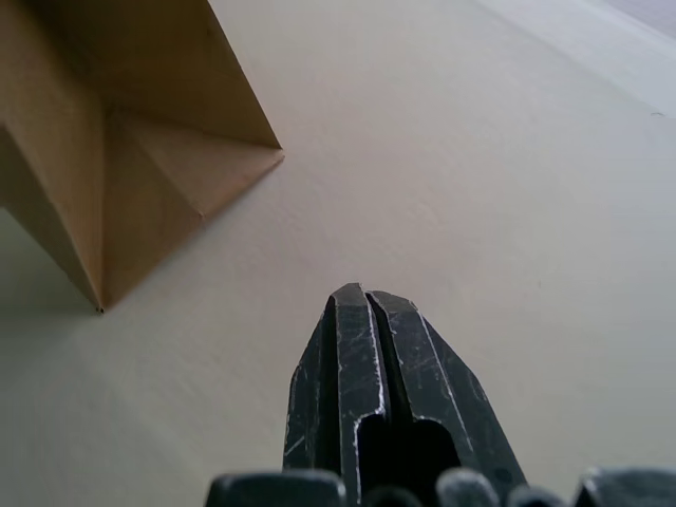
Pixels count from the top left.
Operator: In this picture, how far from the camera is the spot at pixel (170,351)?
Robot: 14.2 cm.
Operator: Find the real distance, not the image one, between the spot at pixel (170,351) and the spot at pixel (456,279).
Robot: 10.6 cm.
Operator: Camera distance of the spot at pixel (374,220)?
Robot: 16.7 cm.
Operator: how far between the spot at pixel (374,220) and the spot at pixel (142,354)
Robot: 9.8 cm.
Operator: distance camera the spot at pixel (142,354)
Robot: 14.1 cm.
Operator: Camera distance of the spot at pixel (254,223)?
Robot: 16.6 cm.
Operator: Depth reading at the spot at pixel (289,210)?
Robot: 16.8 cm.
